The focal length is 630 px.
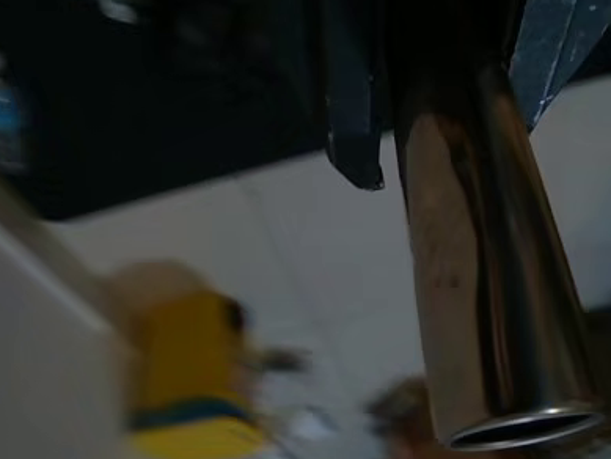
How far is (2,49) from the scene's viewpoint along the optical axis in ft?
2.910

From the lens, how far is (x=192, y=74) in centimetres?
83.4

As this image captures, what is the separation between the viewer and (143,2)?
77.3cm

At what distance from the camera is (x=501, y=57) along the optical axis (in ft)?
0.238

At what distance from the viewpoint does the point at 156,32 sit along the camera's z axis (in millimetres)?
795

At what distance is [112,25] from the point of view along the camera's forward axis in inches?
34.70

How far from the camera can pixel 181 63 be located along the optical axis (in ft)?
2.689
